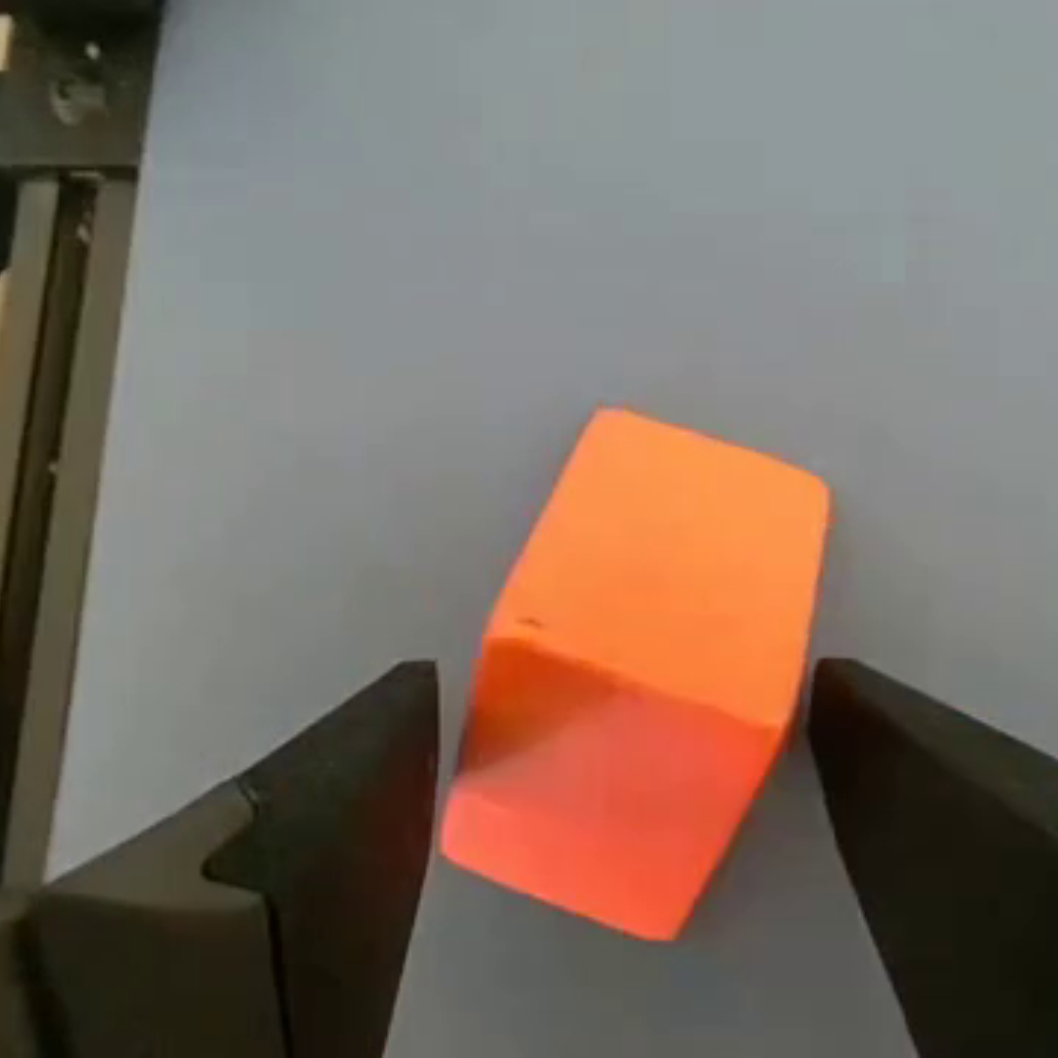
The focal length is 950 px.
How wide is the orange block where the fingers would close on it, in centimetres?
2.9cm
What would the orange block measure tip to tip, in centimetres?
5.6cm
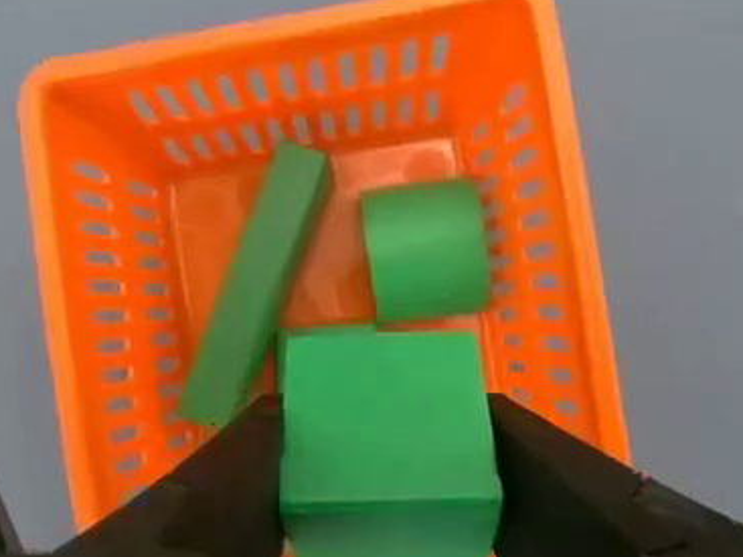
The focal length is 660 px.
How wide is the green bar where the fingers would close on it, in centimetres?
1.8cm
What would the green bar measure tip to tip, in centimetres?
7.6cm
